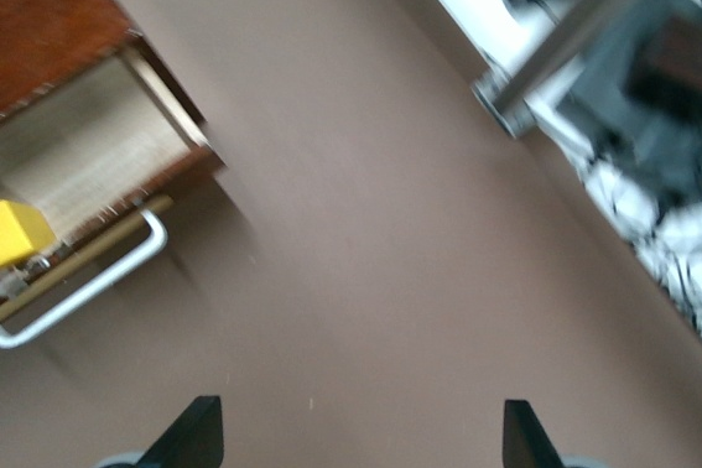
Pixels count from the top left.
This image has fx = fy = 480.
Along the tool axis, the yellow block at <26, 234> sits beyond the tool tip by 23.9 centimetres.
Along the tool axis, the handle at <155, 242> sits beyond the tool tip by 29.5 centimetres.
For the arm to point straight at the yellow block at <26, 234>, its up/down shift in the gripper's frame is 3.5 centimetres up.
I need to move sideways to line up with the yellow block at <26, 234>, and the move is 29.7 centimetres to the left.
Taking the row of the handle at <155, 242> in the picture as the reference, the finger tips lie below it.
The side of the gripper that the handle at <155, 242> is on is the left.
